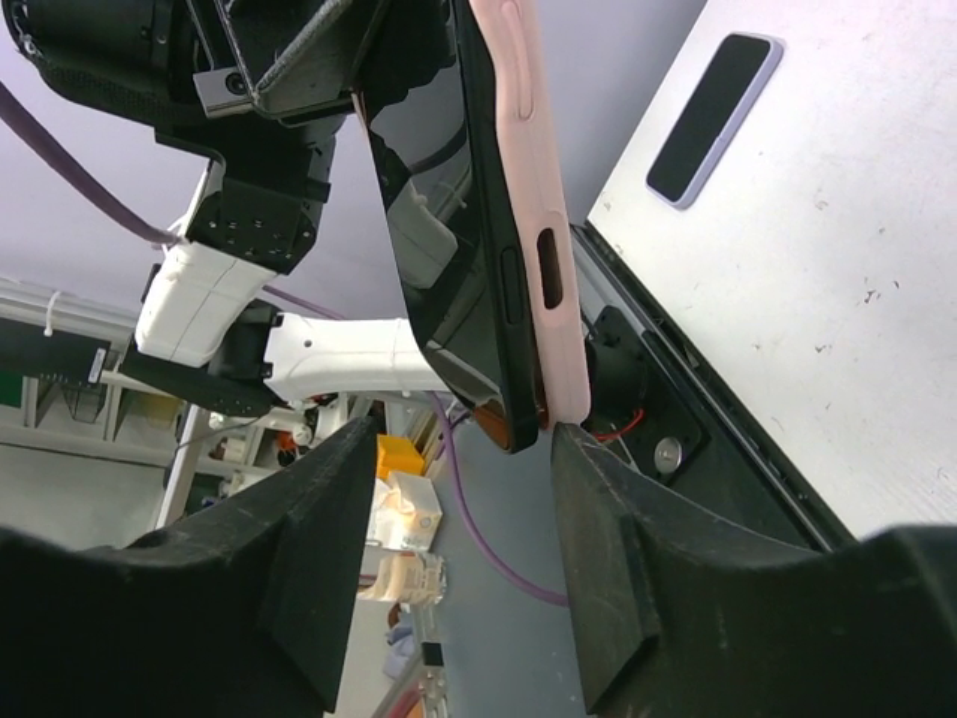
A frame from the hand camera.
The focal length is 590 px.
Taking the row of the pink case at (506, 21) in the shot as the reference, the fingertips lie below it.
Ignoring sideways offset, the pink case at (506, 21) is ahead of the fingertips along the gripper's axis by 0.020 metres.
